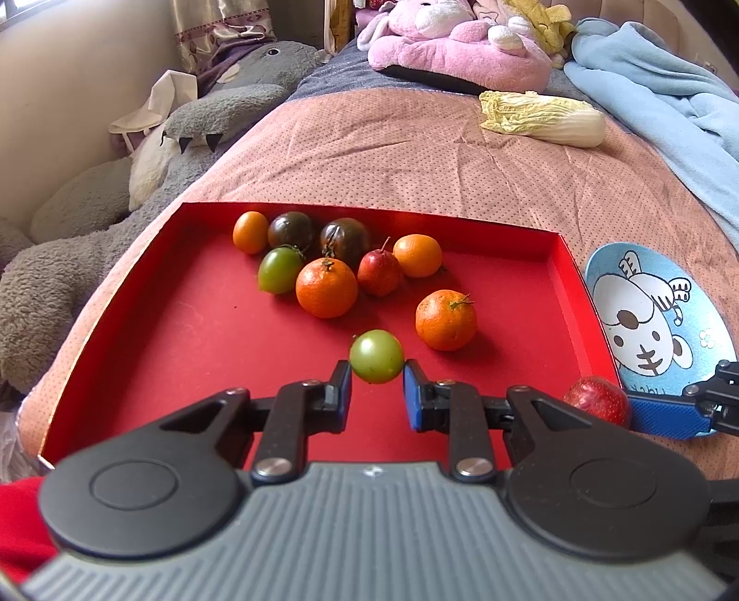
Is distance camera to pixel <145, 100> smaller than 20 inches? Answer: no
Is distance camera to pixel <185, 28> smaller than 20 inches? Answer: no
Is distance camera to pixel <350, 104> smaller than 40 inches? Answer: yes
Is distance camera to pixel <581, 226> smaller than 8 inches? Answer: no
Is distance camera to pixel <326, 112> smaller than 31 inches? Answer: yes
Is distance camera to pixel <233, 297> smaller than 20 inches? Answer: yes
